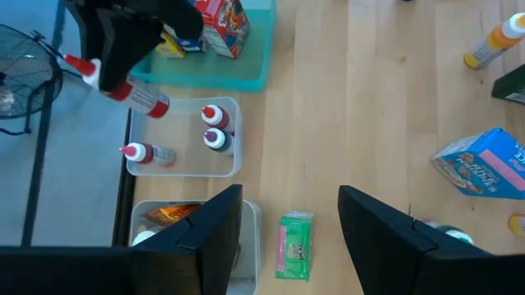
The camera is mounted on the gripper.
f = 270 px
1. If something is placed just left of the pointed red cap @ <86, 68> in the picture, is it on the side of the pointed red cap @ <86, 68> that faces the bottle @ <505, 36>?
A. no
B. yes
A
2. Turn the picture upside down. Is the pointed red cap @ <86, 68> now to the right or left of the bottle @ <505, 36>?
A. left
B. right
B
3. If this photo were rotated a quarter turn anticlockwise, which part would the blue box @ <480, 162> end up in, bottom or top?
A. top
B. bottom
A
